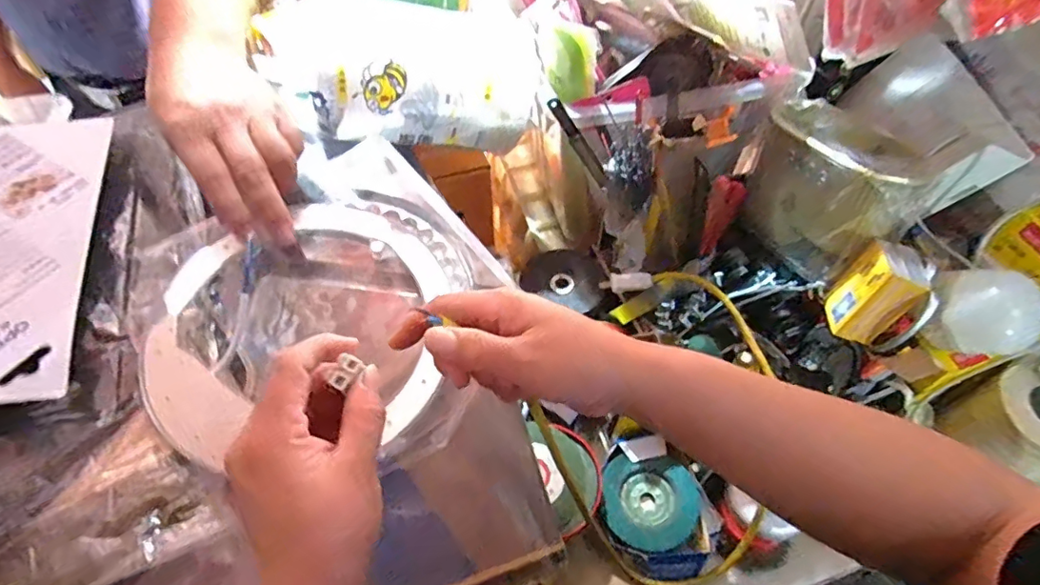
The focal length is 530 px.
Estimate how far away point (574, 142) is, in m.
0.441
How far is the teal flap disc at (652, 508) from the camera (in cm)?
54.0
